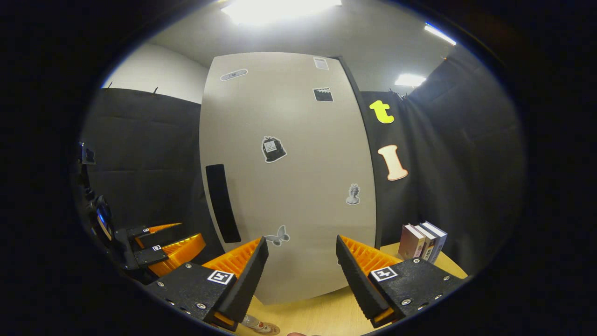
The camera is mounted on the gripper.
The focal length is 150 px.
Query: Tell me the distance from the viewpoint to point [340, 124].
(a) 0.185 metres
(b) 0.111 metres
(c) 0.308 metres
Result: (c) 0.308 metres
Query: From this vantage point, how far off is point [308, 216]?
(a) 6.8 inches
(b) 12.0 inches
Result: (b) 12.0 inches
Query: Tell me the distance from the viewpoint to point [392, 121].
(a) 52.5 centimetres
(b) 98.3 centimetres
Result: (b) 98.3 centimetres
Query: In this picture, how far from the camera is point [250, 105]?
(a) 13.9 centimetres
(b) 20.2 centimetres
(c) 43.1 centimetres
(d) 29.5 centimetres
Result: (d) 29.5 centimetres
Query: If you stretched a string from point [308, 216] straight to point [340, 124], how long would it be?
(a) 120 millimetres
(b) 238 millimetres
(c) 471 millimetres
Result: (b) 238 millimetres
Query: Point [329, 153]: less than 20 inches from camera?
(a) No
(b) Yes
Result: (b) Yes
